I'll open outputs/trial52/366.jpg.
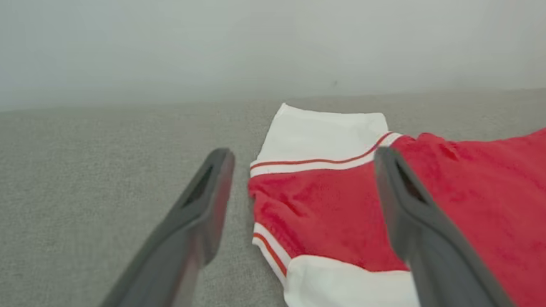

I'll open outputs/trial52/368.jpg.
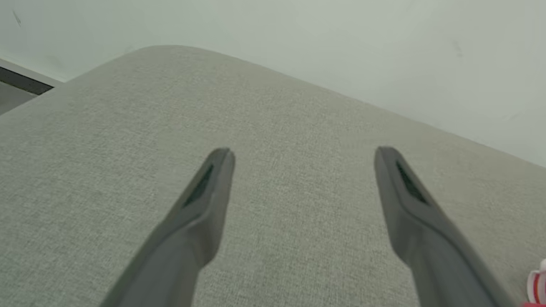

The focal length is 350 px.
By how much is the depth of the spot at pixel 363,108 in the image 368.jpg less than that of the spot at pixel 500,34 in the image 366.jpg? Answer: 20.8 centimetres
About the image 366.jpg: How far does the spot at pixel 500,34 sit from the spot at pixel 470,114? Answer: approx. 34.5 centimetres
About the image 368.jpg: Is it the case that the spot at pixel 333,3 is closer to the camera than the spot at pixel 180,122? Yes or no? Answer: no
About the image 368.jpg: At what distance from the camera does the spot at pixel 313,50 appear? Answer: approx. 63.2 centimetres
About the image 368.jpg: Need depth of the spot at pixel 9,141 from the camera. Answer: approx. 25.8 centimetres
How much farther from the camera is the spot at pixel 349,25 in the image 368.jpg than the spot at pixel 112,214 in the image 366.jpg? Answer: 31.8 centimetres
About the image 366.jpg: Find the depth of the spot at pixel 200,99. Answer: approx. 58.5 centimetres
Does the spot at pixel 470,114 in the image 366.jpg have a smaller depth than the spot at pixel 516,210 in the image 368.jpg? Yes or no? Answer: no
